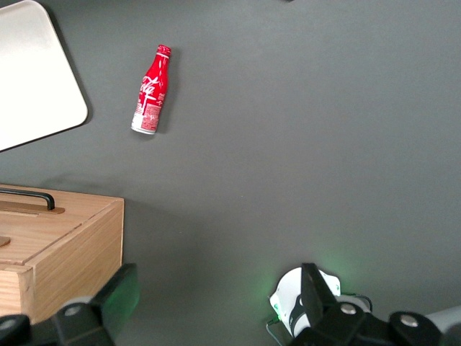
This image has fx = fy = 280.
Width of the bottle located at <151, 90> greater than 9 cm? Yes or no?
no
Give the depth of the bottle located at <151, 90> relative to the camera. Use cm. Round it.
~58 cm
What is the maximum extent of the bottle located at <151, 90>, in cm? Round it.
~19 cm
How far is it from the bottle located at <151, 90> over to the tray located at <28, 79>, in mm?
~287 mm
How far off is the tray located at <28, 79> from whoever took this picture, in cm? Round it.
~61 cm
